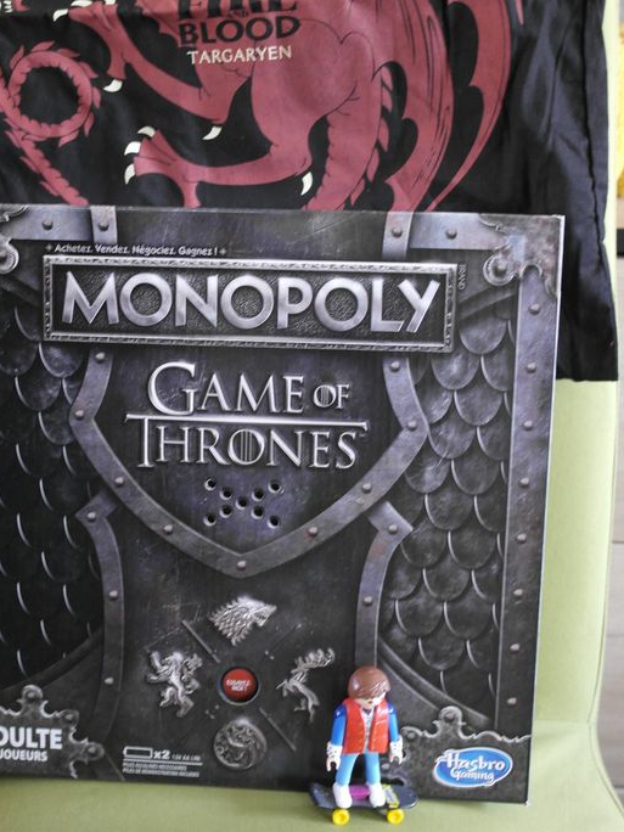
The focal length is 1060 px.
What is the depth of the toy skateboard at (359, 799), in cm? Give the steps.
Endpoints: (315, 806), (417, 800)
True size ≈ 5.2 cm
Apparent size = √((417 - 315)² + (806 - 800)²) = 102 px
Depth = focal length · true size / apparent size = 1060 · 5.2 / 102 = 54.0 cm
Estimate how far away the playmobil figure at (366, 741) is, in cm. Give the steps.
Endpoints: (372, 666), (372, 807)
True size ≈ 7.1 cm
Apparent size = 807 - 666 = 141 px
Depth = focal length · true size / apparent size = 1060 · 7.1 / 141 = 53.4 cm
